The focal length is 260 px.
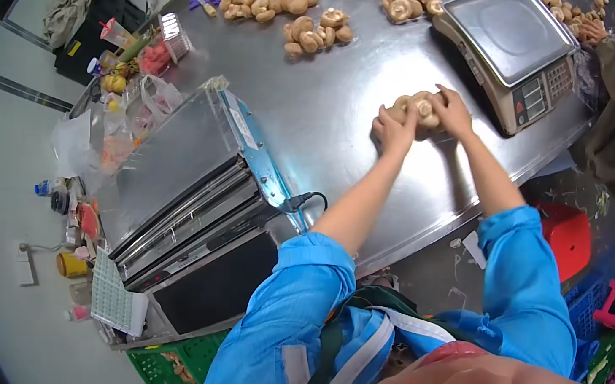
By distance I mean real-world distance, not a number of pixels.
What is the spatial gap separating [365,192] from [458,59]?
1.515ft

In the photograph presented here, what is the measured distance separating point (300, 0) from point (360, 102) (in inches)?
13.28

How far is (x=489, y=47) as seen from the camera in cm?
39.0

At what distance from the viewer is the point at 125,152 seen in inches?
26.07

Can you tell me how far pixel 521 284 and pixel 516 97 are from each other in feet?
1.410

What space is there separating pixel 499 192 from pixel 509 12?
1.585 feet

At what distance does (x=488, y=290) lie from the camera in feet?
0.877

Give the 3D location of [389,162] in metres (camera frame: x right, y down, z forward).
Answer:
(0.134, -0.048, 0.412)

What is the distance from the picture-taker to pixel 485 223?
0.334 metres

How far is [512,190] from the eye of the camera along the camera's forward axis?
32.6cm

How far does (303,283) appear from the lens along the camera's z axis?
0.944 ft

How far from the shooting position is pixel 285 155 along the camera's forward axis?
0.630 m

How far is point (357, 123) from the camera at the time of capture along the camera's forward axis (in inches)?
21.95

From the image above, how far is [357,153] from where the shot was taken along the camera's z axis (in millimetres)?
558

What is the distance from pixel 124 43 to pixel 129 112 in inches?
13.08

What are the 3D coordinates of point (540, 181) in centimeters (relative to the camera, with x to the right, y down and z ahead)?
(147.0, -3.5, 115.8)

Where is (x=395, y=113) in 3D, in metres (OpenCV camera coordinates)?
(0.167, -0.152, 0.464)

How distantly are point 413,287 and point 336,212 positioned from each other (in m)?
1.197
